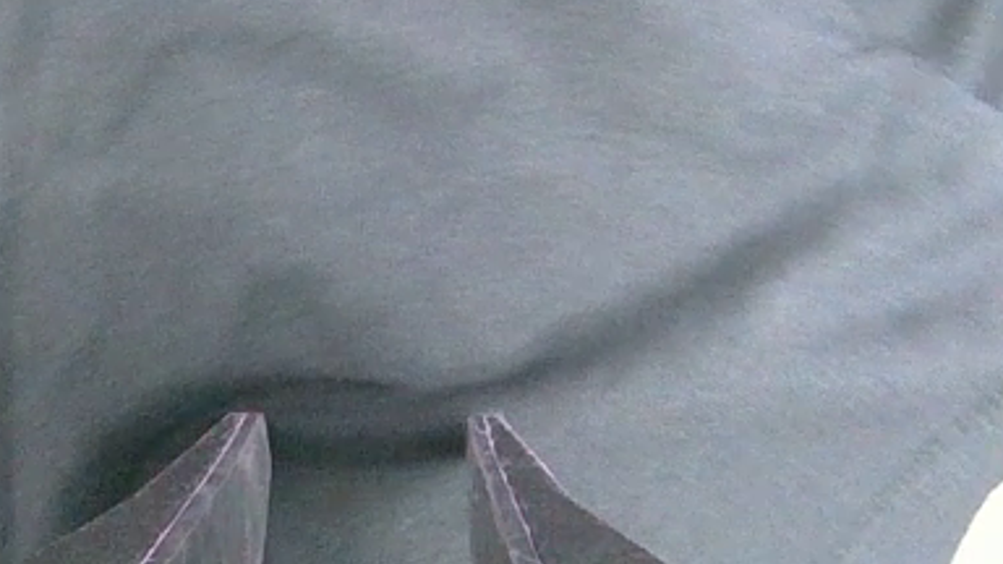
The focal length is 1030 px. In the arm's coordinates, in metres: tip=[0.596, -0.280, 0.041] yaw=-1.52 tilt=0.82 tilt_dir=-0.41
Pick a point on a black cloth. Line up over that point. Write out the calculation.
Black cloth: pixel (90, 61)
Going straight down, the gripper lands at: (359, 437)
Offset right in the image ≈ -0.035 m
Offset up in the image ≈ 0.053 m
Image right, in the arm's axes = (cos(yaw), sin(yaw)) = (cos(-1.52), sin(-1.52)) = (0.051, -0.999)
Image up, in the arm's axes = (-sin(yaw), cos(yaw)) = (0.999, 0.051)
Move = offset right · image right + offset up · image up = -0.035 · (0.051, -0.999) + 0.053 · (0.999, 0.051) = (0.051, 0.038) m
New position = tip + move = (0.596, -0.280) + (0.051, 0.038) = (0.647, -0.242) m
Distance to move = √(0.051² + 0.038²) = 0.064 m
Lined up before the move (within 0.02 m)? 0.064 ≥ 0.02, so no
